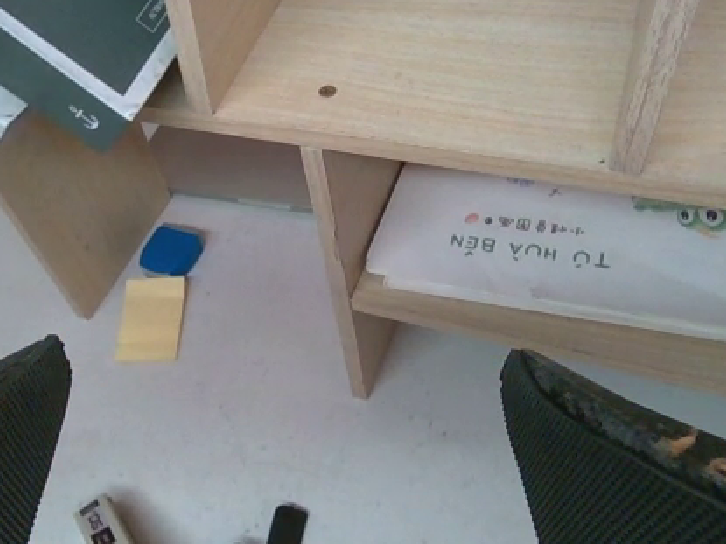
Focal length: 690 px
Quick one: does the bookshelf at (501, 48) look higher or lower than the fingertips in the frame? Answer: In the frame, the bookshelf at (501, 48) appears higher than the fingertips.
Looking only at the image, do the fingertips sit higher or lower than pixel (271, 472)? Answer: In the image, the fingertips appear higher than pixel (271, 472).
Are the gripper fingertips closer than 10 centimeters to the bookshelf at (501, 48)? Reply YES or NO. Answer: NO.
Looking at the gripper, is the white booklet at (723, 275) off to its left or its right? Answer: Should be right.
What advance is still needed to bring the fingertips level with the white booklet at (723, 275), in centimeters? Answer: About 14.3 centimeters along the axis.
